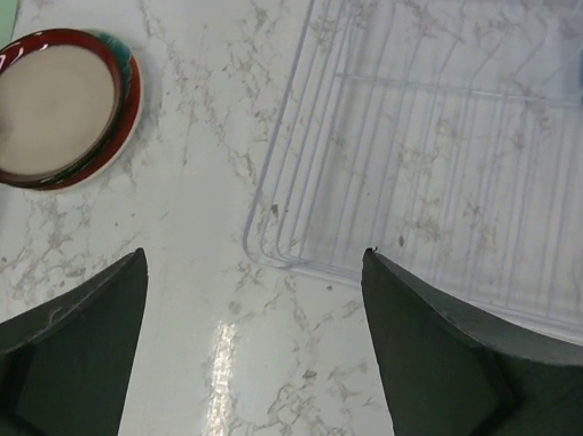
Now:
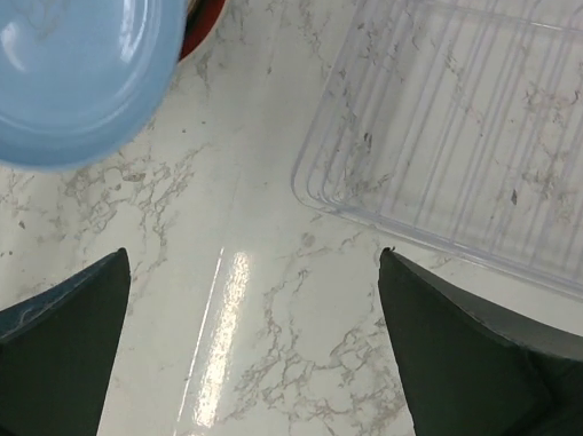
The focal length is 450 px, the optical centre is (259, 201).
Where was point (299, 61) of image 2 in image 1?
[209, 150]
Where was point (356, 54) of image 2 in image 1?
[256, 138]
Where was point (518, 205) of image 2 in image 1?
[407, 249]
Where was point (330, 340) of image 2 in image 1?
[265, 399]
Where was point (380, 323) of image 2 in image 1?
[308, 375]
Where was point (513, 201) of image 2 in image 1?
[402, 247]
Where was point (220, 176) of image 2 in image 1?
[152, 261]
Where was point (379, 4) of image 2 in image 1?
[270, 94]
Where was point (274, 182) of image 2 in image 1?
[199, 260]
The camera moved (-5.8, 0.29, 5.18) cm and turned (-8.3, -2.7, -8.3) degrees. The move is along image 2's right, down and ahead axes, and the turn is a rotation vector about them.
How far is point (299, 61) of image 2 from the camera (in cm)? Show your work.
Match in image 1: (209, 150)
Lens distortion: small
With the camera's turn undone = (209, 150) rotated by (8.3, 2.7, 8.3) degrees = (242, 78)
Parallax in x = 242 − 299 = -57 px
Pixels from centre = 242 − 259 = -17 px
Depth = (focal length × move right − pixels from centre × move ahead) ÷ parallax = (450 × (-5.8) − (-17) × 5.18) ÷ (-57) = (-2610 − (-88.06)) ÷ (-57) = -2521.94 ÷ (-57) = 44.2 cm
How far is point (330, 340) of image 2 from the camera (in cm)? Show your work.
Match in image 1: (265, 399)
Lens distortion: small
With the camera's turn undone = (265, 399) rotated by (8.3, 2.7, 8.3) degrees = (263, 326)
Parallax in x = 263 − 330 = -67 px
Pixels from centre = 263 − 259 = 4 px
Depth = (focal length × move right − pixels from centre × move ahead) ÷ parallax = (450 × (-5.8) − 4 × 5.18) ÷ (-67) = (-2610 − 20.72) ÷ (-67) = -2630.72 ÷ (-67) = 39.3 cm
